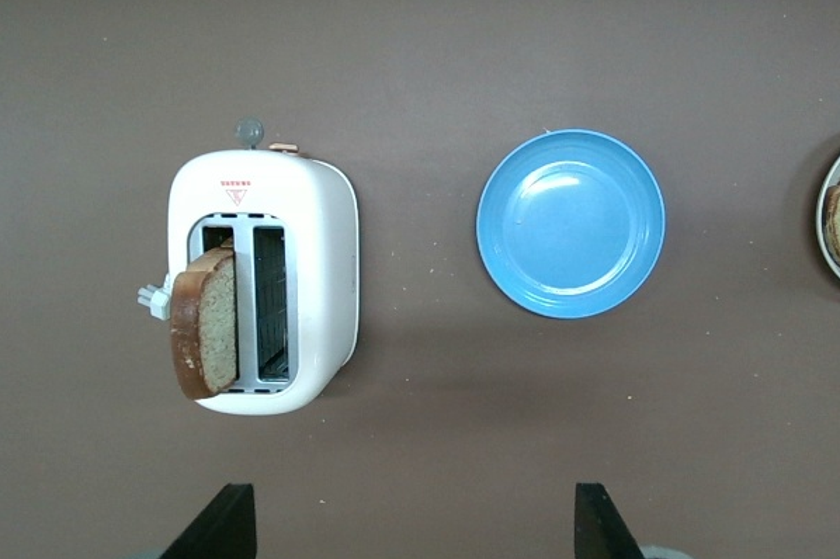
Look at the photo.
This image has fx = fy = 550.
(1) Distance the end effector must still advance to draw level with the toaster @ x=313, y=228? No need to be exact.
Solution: 28 cm
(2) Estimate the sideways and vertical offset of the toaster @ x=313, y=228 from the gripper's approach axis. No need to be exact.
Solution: left: 10 cm; up: 9 cm
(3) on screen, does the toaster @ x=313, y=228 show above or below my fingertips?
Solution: above
